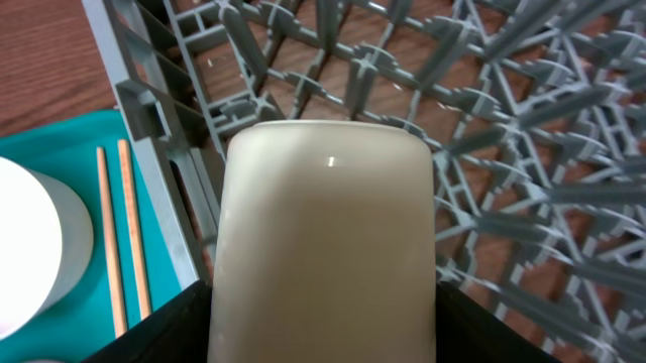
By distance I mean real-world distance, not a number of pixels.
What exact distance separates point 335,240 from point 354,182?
0.014 m

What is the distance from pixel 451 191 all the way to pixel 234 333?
0.618 feet

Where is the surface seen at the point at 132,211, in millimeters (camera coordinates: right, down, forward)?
(-139, 23, 242)

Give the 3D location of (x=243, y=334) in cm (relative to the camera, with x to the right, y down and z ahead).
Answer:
(-1.7, 3.5, 7.4)

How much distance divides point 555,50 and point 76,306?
15.52 inches

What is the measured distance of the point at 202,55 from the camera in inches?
9.96

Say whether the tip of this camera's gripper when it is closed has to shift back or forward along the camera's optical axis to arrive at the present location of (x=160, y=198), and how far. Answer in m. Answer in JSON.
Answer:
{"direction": "forward", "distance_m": 0.050}

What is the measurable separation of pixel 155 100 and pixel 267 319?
138mm

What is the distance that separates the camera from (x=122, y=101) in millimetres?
149

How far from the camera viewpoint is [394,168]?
3.12 inches

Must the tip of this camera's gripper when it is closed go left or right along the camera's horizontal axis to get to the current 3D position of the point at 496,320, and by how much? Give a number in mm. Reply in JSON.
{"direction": "right", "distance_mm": 38}

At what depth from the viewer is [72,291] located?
0.244 metres

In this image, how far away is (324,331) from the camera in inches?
2.82

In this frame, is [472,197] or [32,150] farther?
[32,150]

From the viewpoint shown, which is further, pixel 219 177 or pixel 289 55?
pixel 289 55

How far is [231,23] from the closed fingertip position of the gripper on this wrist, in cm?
14.0

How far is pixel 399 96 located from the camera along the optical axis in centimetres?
23.9

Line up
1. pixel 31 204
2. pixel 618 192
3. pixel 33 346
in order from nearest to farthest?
pixel 618 192
pixel 31 204
pixel 33 346

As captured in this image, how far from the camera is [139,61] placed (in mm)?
183

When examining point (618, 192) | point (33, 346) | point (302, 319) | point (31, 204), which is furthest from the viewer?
point (33, 346)

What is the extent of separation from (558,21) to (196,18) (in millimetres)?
260

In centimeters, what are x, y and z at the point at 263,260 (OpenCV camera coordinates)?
(-1.3, 1.9, 7.5)

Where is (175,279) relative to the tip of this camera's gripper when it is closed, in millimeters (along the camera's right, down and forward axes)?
(-108, 40, 148)

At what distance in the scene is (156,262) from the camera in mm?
244

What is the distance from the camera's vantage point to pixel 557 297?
0.740 ft

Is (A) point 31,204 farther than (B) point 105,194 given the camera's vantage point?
No

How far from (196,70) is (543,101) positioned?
0.251m
